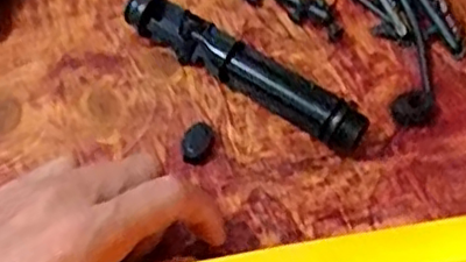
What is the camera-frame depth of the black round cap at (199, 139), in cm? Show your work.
Opposite edges: (197, 122), (197, 162)
Physical size parallel to the image plane ≈ 2.1 cm
Apparent size = 162 - 122 = 40 px
Focal length ≈ 710 px
Depth = focal length × physical size / apparent size = 710 × 2.1 / 40 = 37.3 cm
